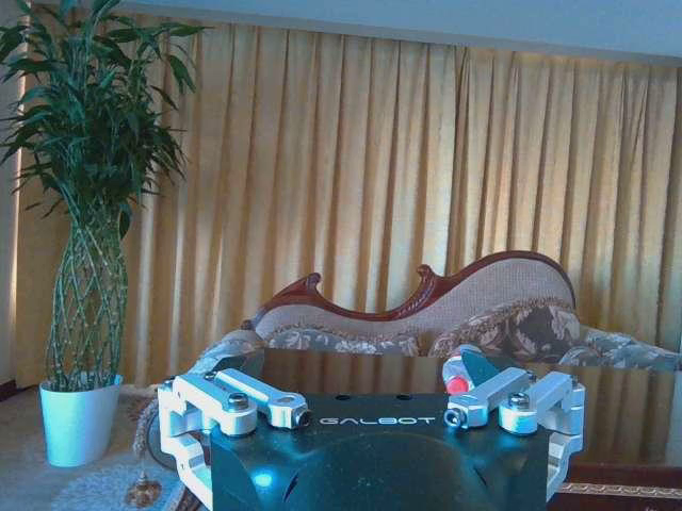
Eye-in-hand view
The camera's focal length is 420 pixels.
[request] How far into the scene is the surface at (254, 242), counting from the camera? Measure in metres. Reply in plain English.
[reply] That's 2.62 m.
[request] Could you work out the distance between the surface at (582, 151) and the surface at (390, 119)? Measure in metres. Reply in plain English.
[reply] It's about 1.29 m.
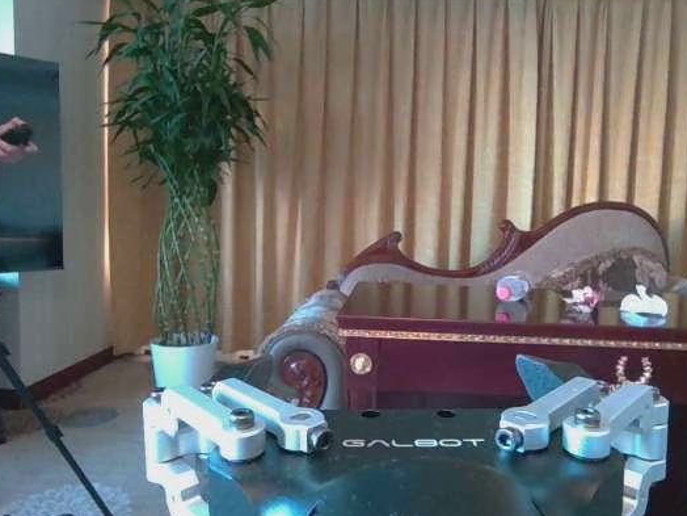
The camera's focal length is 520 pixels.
[request] How far into the scene is the surface at (281, 206), counting from the camera? Measure in metres. Reply in plain English.
[reply] That's 3.22 m.
[request] Could you work out the distance between the surface at (665, 319) and the surface at (470, 116)? Measure in metres. Reply in plain English.
[reply] It's about 2.25 m.
